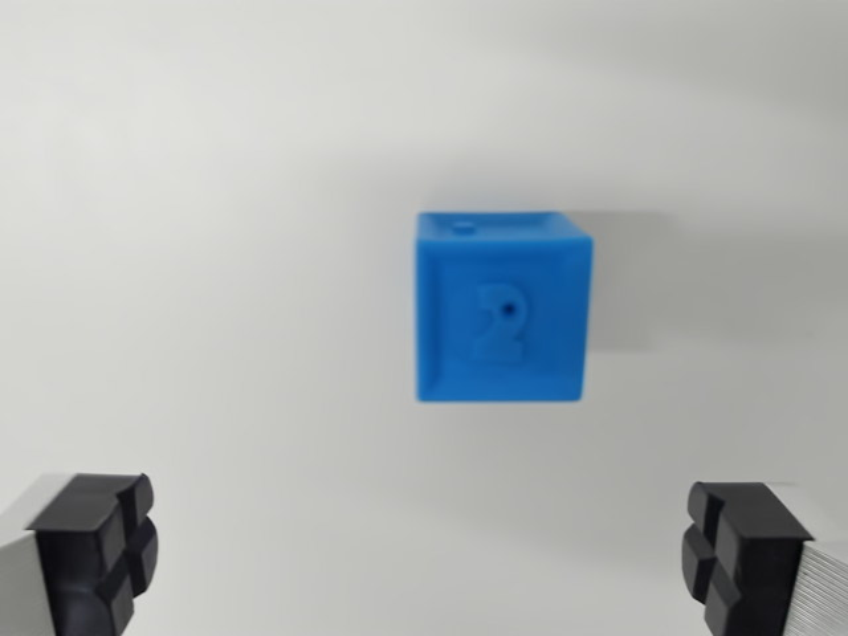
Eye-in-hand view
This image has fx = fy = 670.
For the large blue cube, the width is 5.2 centimeters.
